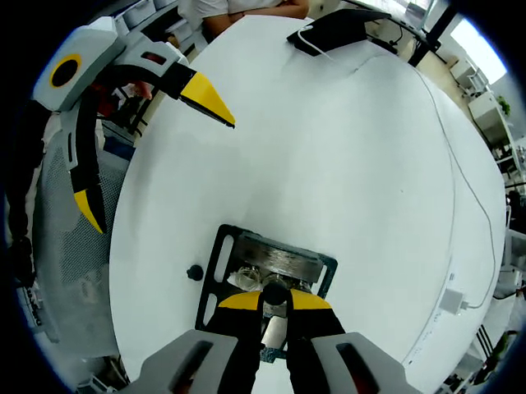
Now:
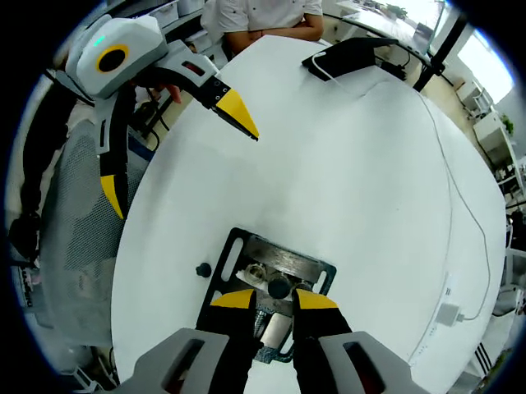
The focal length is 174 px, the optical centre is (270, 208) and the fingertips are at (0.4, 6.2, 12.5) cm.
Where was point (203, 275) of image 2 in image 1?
[195, 278]
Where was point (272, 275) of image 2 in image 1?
[267, 277]
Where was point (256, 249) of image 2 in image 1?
[246, 250]
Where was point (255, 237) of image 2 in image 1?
[245, 236]
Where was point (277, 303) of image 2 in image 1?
[275, 307]
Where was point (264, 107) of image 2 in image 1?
[246, 91]
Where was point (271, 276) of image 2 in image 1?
[266, 278]
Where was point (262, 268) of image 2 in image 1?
[255, 271]
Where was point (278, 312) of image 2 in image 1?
[276, 315]
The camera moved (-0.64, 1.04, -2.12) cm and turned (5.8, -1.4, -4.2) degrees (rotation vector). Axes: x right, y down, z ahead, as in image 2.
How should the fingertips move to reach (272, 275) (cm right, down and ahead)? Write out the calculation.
Same point in image 1: (267, 277)
Lens distortion: small
Without the rotation = (267, 277) rotated by (-5.8, 1.4, 4.2) degrees = (265, 298)
Disparity in y = 298 - 275 = 23 px
Pixels from centre = 298 - 208 = 90 px
Depth = (focal length * move down - pixels from centre * move ahead) / disparity = (174 * 1.04 - 90 * (-2.12)) / 23 = (180.96 - (-190.8)) / 23 = 371.76 / 23 = 16.2 cm
Right of the camera: about 0.2 cm
Down from the camera: about 6.6 cm
Offset = (right, down, depth) - fingertips = (0.2, 6.6, 16.2) - (0.4, 6.2, 12.5) = (-0.2, 0.4, 3.7) cm
Between the fingers? no
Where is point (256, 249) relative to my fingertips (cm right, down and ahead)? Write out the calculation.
Same point in image 1: (246, 250)
Lens distortion: small
Without the rotation = (246, 250) rotated by (-5.8, 1.4, 4.2) degrees = (246, 267)
Disparity in y = 267 - 249 = 18 px
Pixels from centre = 267 - 208 = 59 px
Depth = (focal length * move down - pixels from centre * move ahead) / disparity = (174 * 1.04 - 59 * (-2.12)) / 18 = (180.96 - (-125.08)) / 18 = 306.04 / 18 = 17.0 cm
Right of the camera: about -1.5 cm
Down from the camera: about 4.1 cm
Offset = (right, down, depth) - fingertips = (-1.5, 4.1, 17.0) - (0.4, 6.2, 12.5) = (-1.9, -2.1, 4.5) cm
Between the fingers? no
